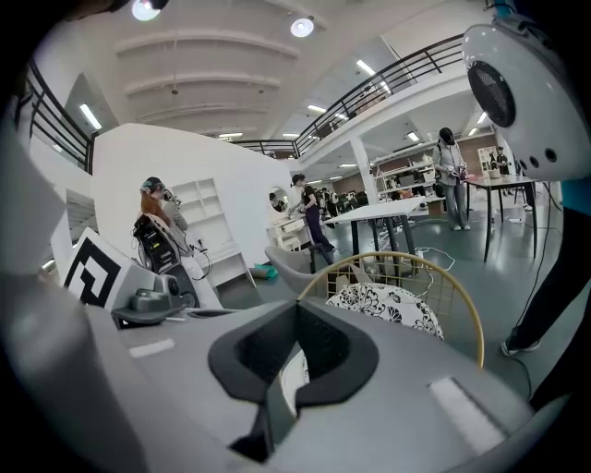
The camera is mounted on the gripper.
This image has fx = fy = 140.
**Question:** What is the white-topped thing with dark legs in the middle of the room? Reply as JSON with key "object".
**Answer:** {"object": "table"}

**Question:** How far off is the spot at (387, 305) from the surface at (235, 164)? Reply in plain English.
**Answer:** The distance separating the surface at (235, 164) and the spot at (387, 305) is roughly 2.81 m.

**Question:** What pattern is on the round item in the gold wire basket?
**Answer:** Black floral pattern on white

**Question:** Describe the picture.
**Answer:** A fisheye view over a gray gripper shows a large white room with tables, shelves, a gold wire basket and several people standing around, with a railed upper level above.

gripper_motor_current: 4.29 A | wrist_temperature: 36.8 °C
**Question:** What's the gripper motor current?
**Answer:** The gripper motor current is 4.29 A.

